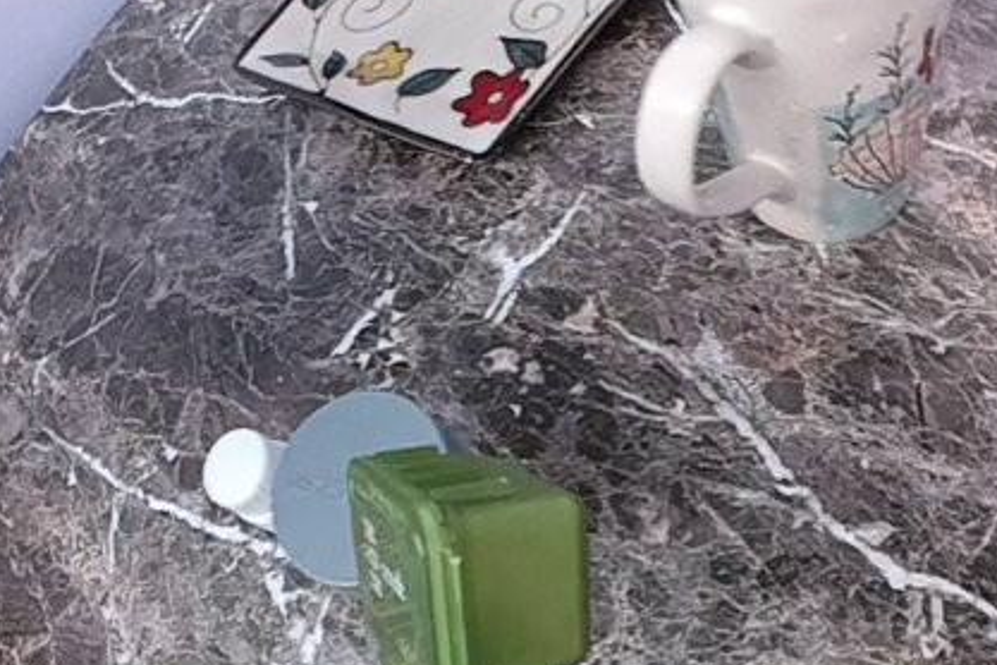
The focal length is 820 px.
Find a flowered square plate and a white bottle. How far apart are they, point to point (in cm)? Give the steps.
Flowered square plate: pixel (438, 60), depth ≈ 38.5 cm
White bottle: pixel (242, 460), depth ≈ 27.8 cm
Gap across the image ≈ 20.6 cm
Depth gap = 38.5 - 27.8 = 10.7 cm
Straight-line distance = √(gap across the image² + depth gap²) = √(20.6² + 10.7²) = 23.2 cm
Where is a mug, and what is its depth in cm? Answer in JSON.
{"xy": [826, 144], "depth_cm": 23.3}
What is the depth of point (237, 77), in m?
0.457
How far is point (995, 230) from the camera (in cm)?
27.1
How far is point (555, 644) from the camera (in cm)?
10.7
